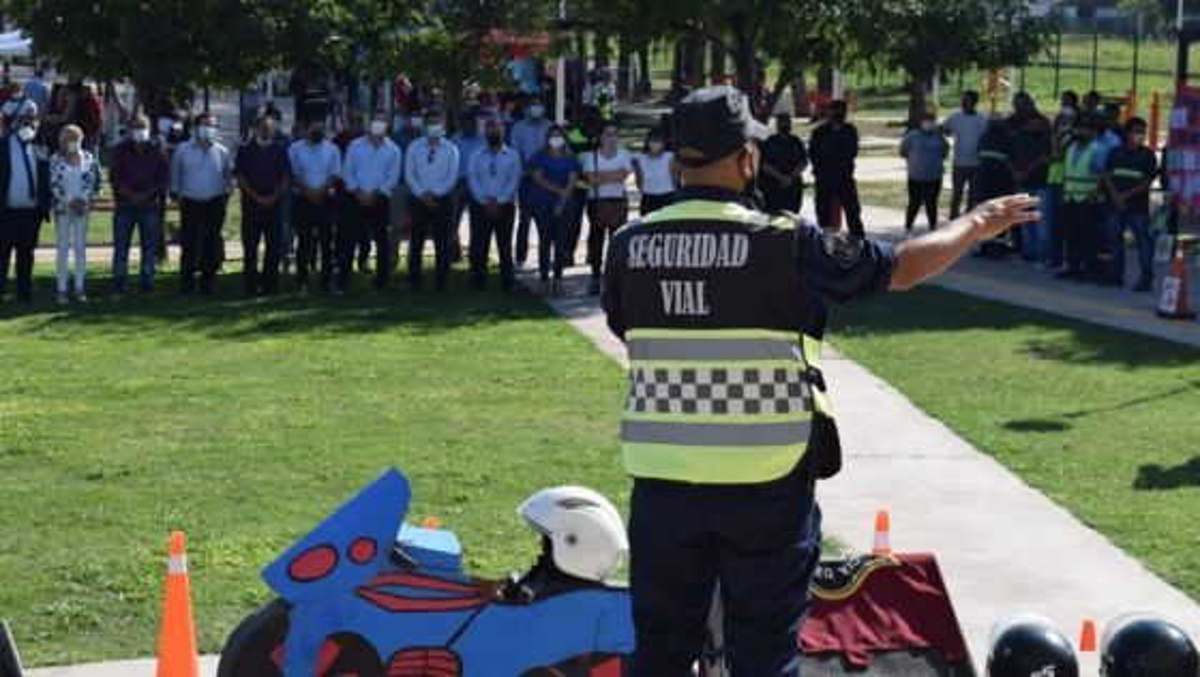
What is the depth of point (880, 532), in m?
8.047
